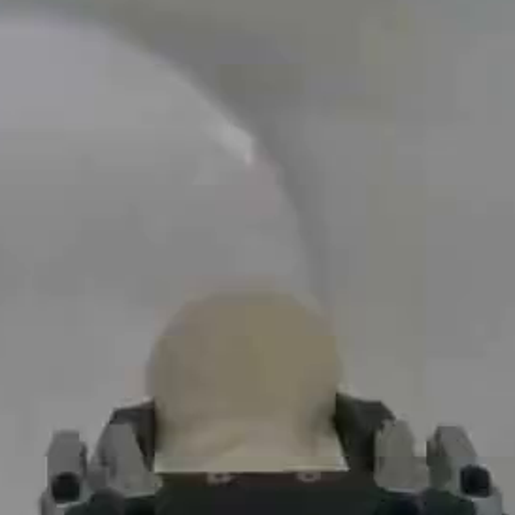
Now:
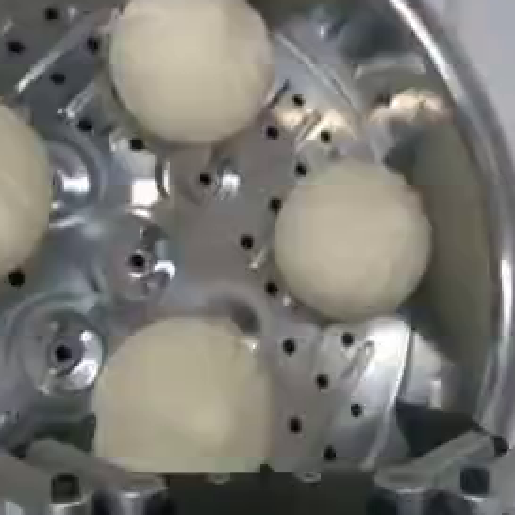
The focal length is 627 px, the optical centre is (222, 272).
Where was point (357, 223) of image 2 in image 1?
out of view
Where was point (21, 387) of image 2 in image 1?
out of view
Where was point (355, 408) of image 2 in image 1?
out of view
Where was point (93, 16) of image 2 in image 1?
out of view
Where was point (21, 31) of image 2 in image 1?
out of view
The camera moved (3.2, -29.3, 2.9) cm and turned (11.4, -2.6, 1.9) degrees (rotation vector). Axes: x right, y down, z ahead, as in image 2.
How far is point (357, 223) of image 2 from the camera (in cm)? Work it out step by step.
Match in image 1: out of view, so can't triangulate
Depth by eye ≈ 27.8 cm
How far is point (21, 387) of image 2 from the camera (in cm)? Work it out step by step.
Match in image 1: out of view, so can't triangulate
Depth by eye ≈ 24.4 cm
